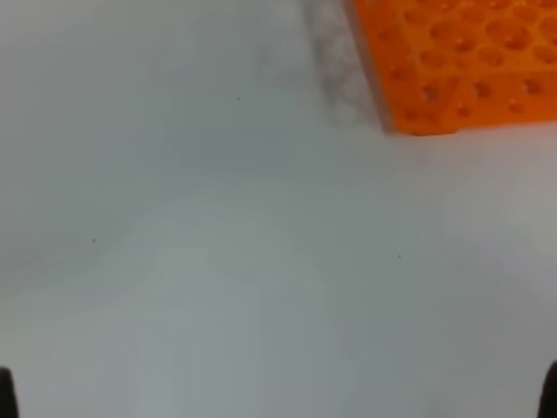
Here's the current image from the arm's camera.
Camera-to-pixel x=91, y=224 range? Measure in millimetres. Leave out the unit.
379
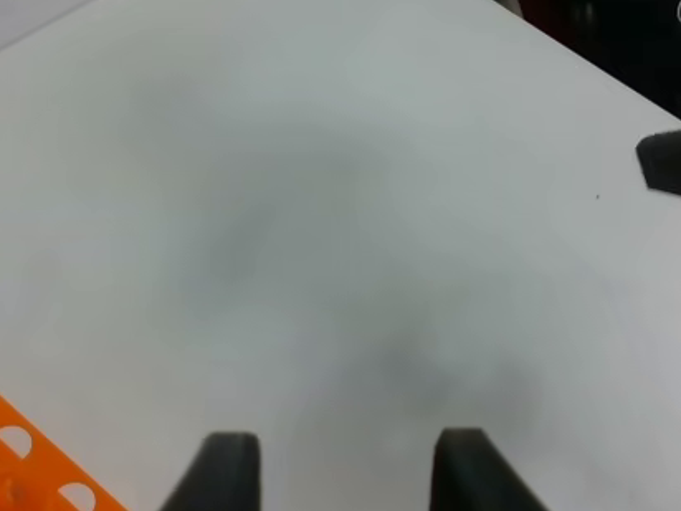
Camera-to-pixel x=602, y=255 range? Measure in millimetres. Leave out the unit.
533
